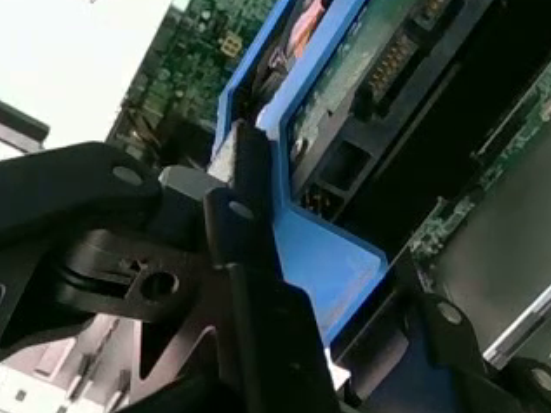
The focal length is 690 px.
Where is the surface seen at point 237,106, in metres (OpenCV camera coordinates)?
(-0.012, -0.031, 0.218)

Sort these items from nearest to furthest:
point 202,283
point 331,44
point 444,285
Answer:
1. point 202,283
2. point 331,44
3. point 444,285

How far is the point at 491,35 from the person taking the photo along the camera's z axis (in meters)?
0.127

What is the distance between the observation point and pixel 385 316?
0.135 m

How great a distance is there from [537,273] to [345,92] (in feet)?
0.900

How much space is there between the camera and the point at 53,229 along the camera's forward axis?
0.311 feet

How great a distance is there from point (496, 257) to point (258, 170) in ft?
1.078

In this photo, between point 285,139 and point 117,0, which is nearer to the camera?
point 285,139

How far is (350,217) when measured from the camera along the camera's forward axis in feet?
0.467

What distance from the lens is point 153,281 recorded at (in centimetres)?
11.2

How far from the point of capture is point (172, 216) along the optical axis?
0.116 m

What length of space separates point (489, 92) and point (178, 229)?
6.4 cm

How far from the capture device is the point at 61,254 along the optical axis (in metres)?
0.102

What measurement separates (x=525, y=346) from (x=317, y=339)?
30.7 centimetres

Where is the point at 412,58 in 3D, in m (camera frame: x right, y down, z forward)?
(0.026, -0.028, 0.131)

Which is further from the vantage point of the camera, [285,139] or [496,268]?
[496,268]

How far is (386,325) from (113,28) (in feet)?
0.701

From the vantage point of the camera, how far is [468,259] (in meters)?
0.471

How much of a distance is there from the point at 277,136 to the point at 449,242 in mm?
381

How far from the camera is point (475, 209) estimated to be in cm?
50.4

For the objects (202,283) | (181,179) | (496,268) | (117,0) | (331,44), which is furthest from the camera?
(496,268)

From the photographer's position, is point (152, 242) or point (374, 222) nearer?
point (152, 242)

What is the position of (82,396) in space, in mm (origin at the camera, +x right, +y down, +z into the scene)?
(-169, 167, 590)
